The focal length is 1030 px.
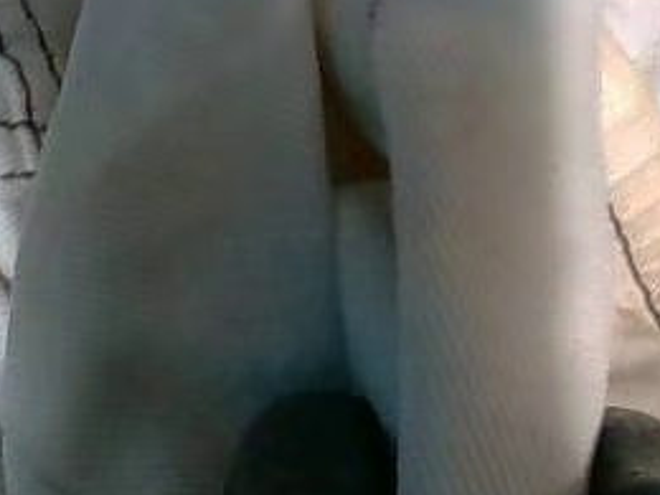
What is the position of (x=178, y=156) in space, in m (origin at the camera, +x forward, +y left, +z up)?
(0.100, 0.014, 0.008)

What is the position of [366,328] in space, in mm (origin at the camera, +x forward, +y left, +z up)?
(92, -3, -7)

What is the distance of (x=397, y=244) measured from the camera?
89 millimetres

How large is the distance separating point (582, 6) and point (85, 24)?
0.05 metres

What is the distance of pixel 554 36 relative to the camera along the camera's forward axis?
0.09 meters

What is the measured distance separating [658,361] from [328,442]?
54 millimetres

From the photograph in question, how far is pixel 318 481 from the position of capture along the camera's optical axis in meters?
0.07

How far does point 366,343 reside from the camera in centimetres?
9.1

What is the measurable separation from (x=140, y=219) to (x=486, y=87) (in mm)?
35

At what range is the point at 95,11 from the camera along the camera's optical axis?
10.8cm

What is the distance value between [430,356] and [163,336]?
29mm

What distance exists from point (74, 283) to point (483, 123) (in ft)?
0.14

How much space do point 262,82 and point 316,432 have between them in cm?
3.7

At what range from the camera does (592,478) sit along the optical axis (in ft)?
0.24

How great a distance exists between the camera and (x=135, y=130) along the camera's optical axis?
101mm

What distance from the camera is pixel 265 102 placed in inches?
3.93

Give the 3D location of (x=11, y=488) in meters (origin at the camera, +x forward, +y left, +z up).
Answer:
(0.101, 0.031, -0.024)

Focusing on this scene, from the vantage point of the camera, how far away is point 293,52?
0.10 meters
